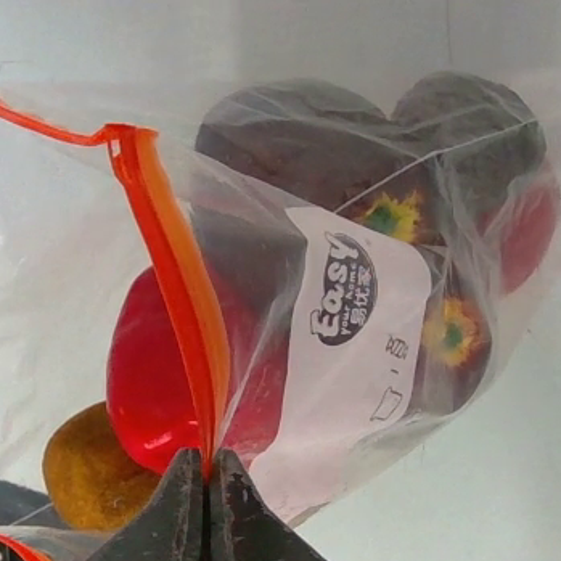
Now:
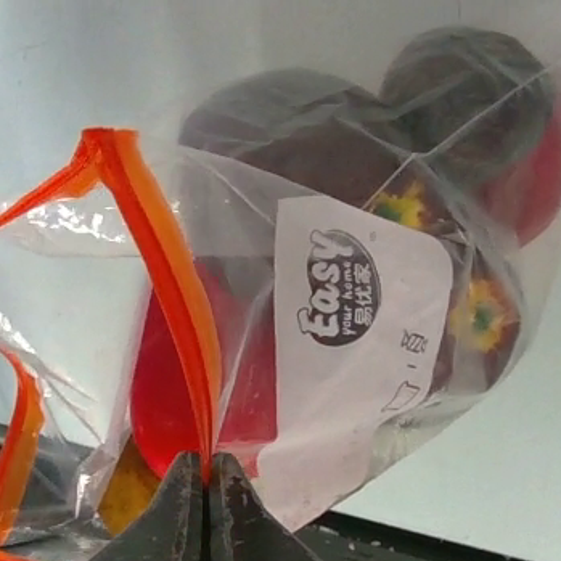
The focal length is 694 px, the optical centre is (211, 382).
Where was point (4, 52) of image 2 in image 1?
out of view
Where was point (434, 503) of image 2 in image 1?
[366, 546]
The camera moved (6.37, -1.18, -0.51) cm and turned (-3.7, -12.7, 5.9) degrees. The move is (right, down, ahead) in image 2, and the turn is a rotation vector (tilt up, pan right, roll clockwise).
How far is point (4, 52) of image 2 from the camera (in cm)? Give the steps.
Same point in image 1: out of view, so can't triangulate
Estimated depth ≈ 48.6 cm
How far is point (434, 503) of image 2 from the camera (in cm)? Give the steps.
Same point in image 1: (366, 546)
Lens distortion: small
Without the rotation = (366, 546) rotated by (3.7, 12.7, -5.9) degrees = (551, 484)
Disparity in x = 551 - 434 = 117 px
Pixels from centre = 551 - 211 = 340 px
Depth = (focal length * move right - pixels from centre * move ahead) / disparity = (694 * 6.37 - 340 * (-0.51)) / 117 = (4420.78 - (-173.4)) / 117 = 4594.18 / 117 = 39.3 cm
